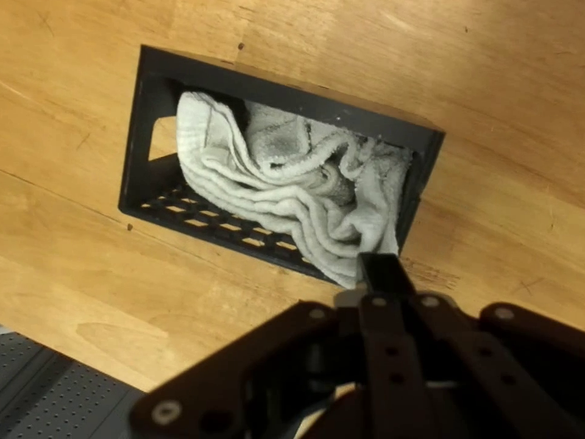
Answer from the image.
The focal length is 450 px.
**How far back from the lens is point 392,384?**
Approximately 8.6 cm.

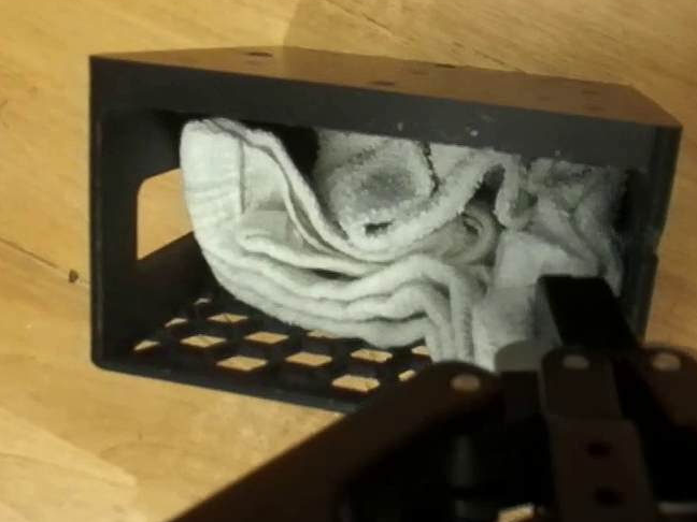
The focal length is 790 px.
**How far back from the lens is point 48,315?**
Approximately 37.2 cm.

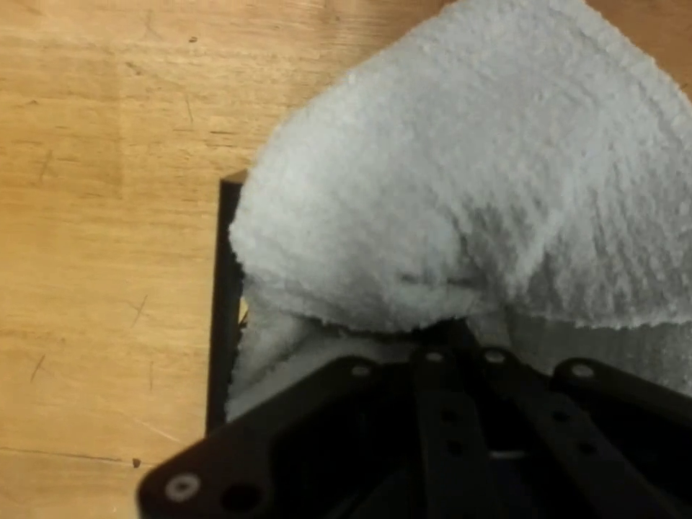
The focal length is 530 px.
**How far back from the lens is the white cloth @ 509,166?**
Approximately 13.2 cm.

